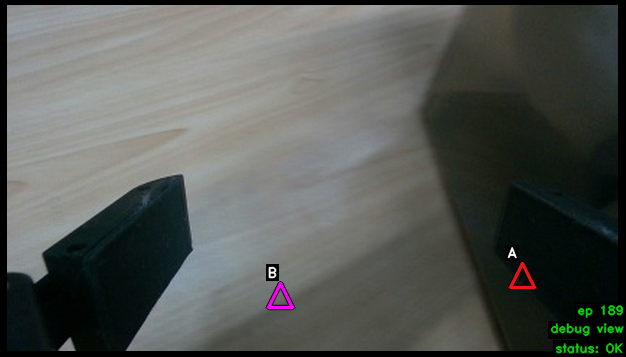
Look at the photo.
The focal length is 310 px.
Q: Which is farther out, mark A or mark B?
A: The more distant is mark B.
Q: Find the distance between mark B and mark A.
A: Estimated: 86mm.
